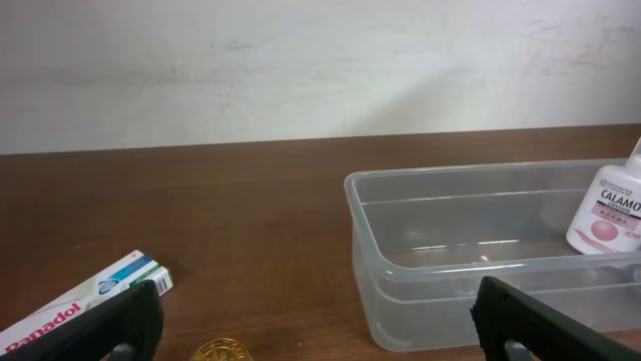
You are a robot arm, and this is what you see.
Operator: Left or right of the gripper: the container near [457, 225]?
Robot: right
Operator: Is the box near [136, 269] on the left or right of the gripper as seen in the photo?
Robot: left
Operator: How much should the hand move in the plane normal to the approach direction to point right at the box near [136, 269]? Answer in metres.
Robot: left by 0.172, down by 0.134
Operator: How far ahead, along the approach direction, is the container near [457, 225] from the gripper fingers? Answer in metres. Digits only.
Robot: 0.222
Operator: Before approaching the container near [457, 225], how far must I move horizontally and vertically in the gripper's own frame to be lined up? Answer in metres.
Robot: right by 0.146, down by 0.123
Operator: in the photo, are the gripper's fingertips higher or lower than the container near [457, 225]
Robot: lower
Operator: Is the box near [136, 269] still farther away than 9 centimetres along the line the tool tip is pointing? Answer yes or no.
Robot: yes
